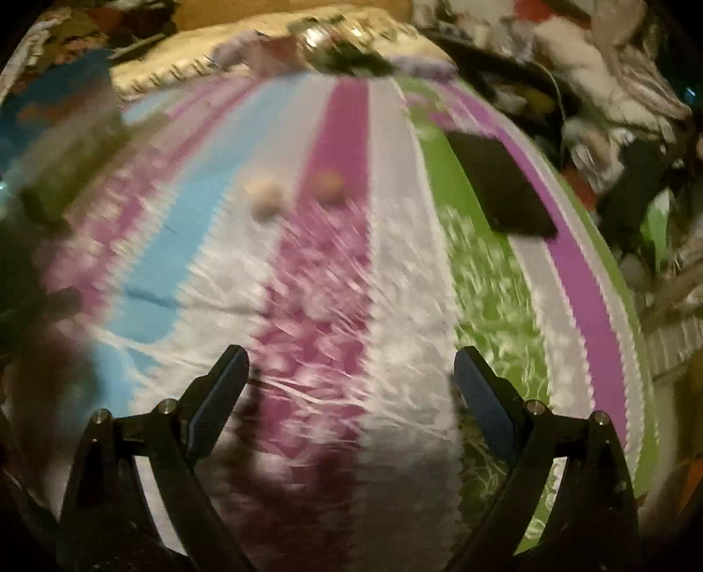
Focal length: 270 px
Along the camera's viewing axis, pixel [217, 463] is 95mm out.
Along the camera's viewing axis, pixel [381, 289] is 154mm out.
Along the camera's viewing axis, pixel [427, 354] is 133mm out.
Along the camera's viewing axis, pixel [260, 207] is 172mm out.
